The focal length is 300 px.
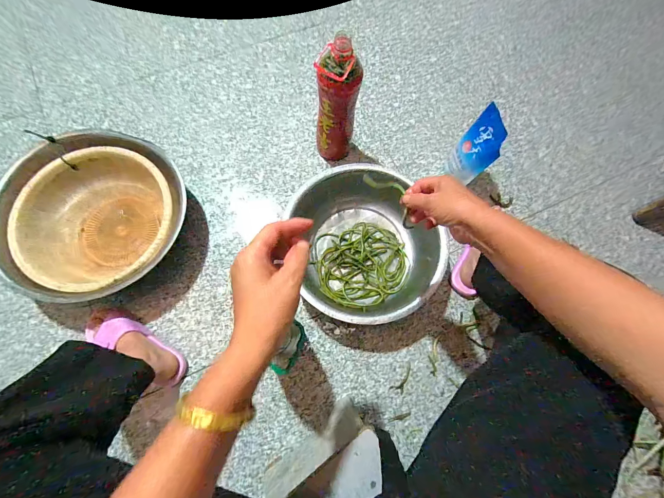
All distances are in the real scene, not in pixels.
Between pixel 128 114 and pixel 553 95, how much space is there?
1.196m

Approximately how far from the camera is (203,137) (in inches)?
31.37

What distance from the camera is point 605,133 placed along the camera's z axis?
0.842 m

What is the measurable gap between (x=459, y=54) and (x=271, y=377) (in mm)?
1053

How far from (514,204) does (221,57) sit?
35.93 inches

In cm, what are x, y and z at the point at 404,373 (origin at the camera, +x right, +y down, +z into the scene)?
(15.6, 26.8, 65.4)

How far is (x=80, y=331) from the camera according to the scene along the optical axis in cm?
65.2

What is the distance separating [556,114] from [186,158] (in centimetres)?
103.9

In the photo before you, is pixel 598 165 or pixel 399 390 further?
pixel 598 165

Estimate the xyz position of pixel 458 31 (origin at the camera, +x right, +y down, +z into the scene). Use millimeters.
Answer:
(400, -686, 953)

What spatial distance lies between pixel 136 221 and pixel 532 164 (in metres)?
1.019

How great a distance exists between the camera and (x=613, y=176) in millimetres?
803

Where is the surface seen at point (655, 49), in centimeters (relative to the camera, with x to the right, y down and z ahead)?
(100.4, -61.9, 94.0)

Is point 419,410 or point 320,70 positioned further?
point 419,410

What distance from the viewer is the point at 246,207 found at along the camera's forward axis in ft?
2.450

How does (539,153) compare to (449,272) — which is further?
(539,153)

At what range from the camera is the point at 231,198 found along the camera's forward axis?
0.749 m

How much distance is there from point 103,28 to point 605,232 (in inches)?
57.79

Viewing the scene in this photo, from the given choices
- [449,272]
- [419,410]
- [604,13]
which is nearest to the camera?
[419,410]

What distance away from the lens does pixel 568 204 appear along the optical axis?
30.86 inches

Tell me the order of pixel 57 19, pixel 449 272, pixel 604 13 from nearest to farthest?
pixel 449 272 → pixel 57 19 → pixel 604 13

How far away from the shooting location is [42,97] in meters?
0.817

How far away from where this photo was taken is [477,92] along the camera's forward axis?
0.884 meters
